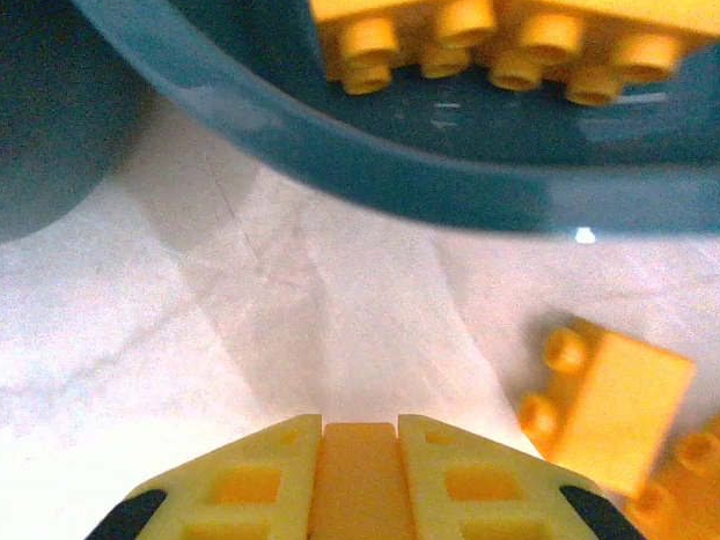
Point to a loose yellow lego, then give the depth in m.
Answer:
(605, 400), 0.093 m

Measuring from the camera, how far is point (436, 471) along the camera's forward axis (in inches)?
2.68

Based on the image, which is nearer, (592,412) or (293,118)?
(293,118)

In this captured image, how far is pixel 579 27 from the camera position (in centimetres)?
7.0

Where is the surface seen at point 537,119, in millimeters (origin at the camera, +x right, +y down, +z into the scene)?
(38, -32, 97)

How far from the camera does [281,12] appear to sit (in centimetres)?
9.2

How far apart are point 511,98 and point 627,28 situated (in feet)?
0.092

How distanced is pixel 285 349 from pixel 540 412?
0.192 feet

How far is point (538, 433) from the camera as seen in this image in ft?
0.321

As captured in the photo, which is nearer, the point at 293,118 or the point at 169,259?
the point at 293,118

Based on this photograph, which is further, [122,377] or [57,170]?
[122,377]

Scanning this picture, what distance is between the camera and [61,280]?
0.105 meters

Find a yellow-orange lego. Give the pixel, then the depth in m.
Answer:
(361, 482), 0.069 m

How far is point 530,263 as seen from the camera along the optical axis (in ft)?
0.343

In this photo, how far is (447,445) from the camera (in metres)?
0.076

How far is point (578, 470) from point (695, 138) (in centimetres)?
7.5

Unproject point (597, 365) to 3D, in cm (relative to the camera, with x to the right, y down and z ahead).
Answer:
(4.8, 2.0, 9.2)

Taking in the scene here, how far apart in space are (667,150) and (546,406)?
6.1 cm

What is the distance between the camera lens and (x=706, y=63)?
9.6cm
